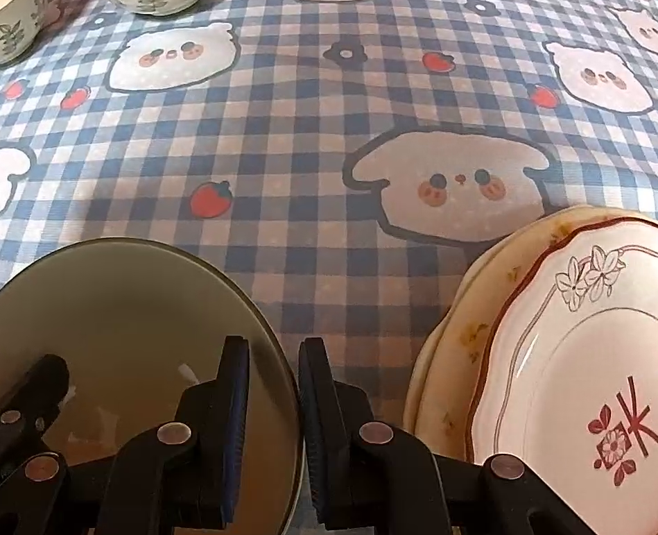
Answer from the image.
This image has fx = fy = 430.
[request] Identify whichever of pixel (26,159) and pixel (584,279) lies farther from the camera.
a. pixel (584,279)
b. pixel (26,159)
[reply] b
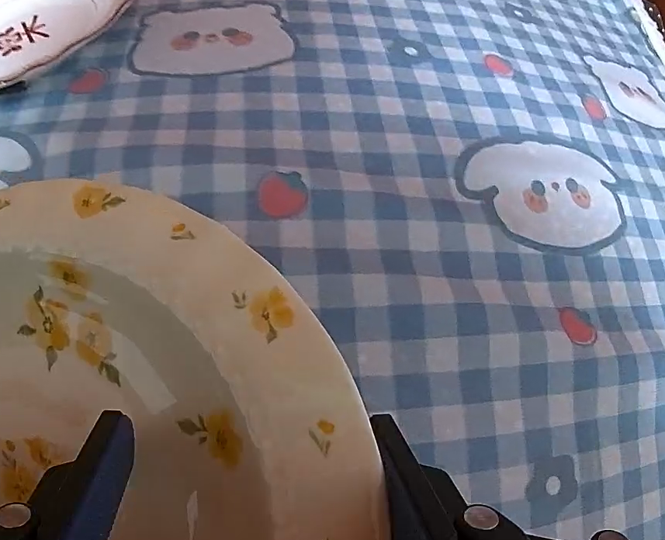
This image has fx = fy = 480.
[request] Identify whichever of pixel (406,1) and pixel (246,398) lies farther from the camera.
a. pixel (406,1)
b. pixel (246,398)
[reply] a
